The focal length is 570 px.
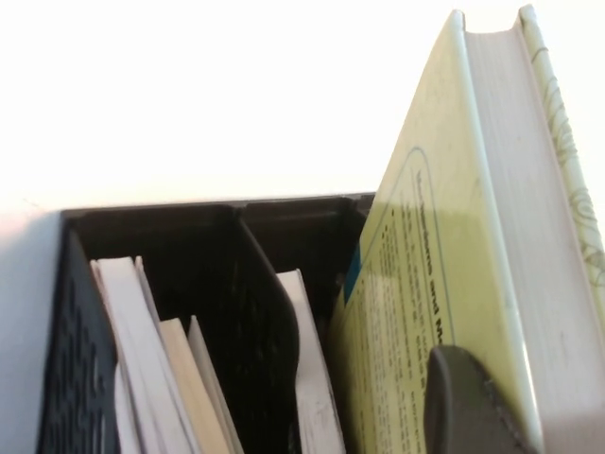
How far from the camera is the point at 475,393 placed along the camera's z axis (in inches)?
3.41

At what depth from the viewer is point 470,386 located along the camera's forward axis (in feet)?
0.292
